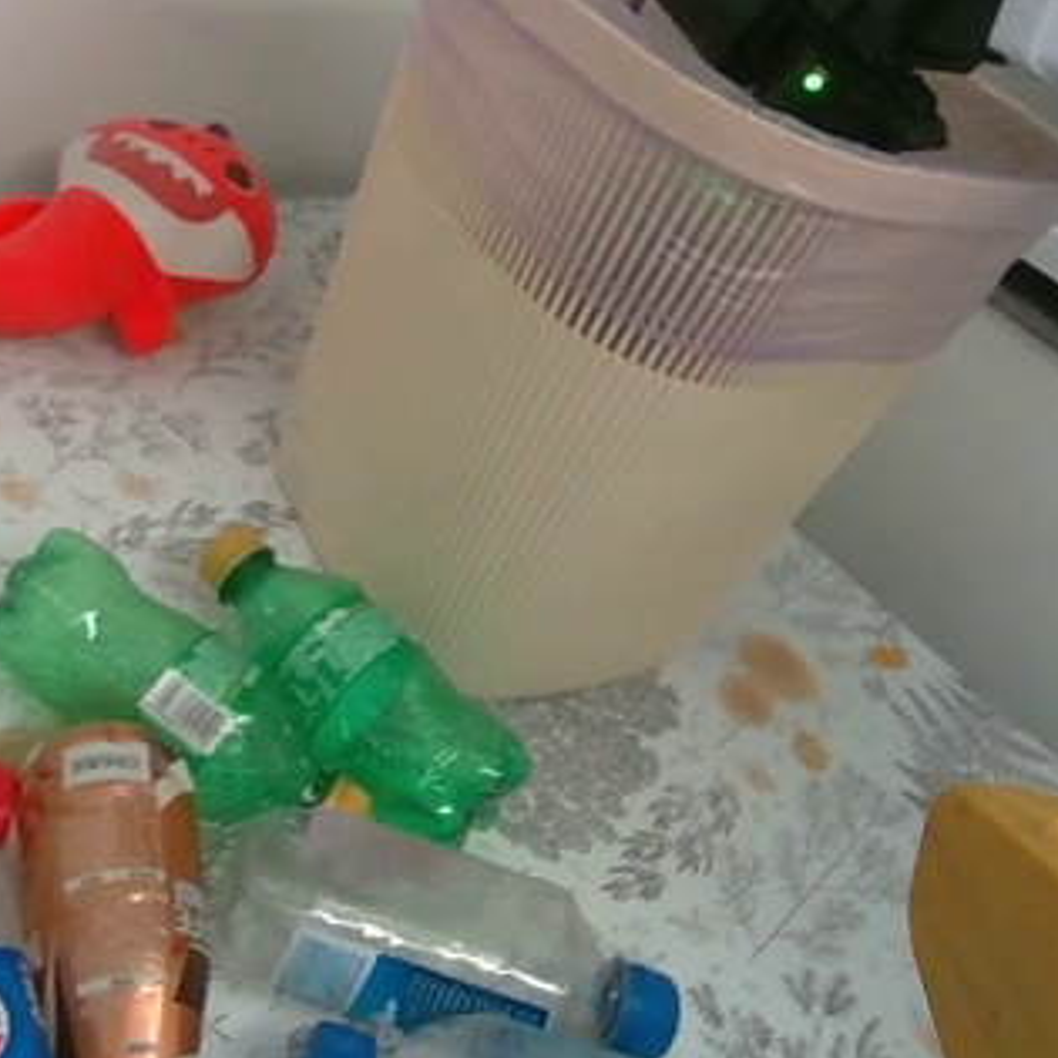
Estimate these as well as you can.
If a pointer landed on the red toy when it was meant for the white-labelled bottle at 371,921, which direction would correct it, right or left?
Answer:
right
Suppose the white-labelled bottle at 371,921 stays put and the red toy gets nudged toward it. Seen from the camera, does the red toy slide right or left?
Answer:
right
